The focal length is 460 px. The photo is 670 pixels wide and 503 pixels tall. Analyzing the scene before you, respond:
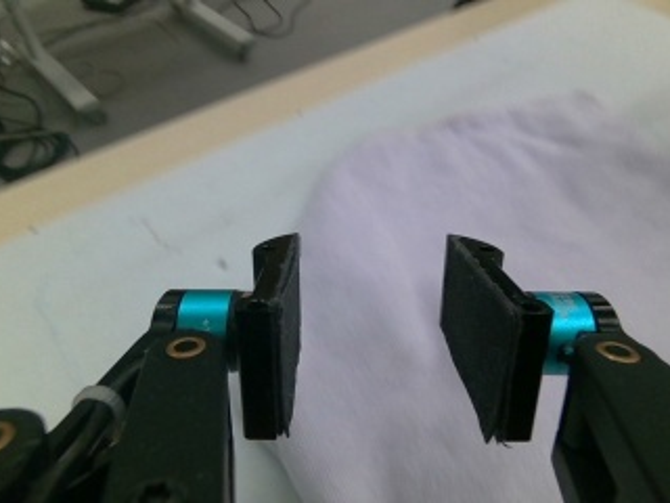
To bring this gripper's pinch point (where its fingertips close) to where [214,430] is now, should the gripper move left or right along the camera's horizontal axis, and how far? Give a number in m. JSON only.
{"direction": "left", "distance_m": 0.022}

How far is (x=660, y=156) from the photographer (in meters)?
0.334

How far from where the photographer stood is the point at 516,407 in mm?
77

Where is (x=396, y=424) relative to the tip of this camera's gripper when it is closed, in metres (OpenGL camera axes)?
(0.020, -0.071, -0.092)

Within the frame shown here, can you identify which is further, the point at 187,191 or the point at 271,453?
the point at 187,191

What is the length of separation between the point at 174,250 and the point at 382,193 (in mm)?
134

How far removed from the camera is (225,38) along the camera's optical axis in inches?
61.15

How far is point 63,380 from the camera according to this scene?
214 mm

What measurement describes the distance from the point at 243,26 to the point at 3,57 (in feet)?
2.673

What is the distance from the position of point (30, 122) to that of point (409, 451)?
60.30 inches

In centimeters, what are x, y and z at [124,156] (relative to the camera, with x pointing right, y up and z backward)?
(-14.8, 6.7, -31.7)

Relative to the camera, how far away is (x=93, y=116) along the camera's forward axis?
1328 mm

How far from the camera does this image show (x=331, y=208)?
28.8 centimetres

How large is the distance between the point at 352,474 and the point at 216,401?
0.156 metres

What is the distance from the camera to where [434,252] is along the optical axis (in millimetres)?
268

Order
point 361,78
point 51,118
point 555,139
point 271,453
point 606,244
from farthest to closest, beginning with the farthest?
point 51,118, point 361,78, point 555,139, point 606,244, point 271,453

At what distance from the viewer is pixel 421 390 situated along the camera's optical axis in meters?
0.215

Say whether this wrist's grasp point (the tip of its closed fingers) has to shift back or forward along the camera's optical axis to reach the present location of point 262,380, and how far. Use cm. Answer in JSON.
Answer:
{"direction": "back", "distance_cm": 3.7}

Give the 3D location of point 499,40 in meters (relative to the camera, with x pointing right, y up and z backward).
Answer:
(0.157, 0.202, -0.435)

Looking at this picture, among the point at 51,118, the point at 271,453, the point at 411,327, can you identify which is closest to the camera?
the point at 271,453

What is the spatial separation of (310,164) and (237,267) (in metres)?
0.097

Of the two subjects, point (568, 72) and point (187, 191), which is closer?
point (187, 191)

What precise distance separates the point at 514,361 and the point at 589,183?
0.285 m

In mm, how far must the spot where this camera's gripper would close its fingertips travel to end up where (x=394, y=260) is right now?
152

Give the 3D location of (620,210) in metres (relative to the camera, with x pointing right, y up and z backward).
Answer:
(0.185, 0.026, -0.295)

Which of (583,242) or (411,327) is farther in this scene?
(583,242)

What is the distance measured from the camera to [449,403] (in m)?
0.212
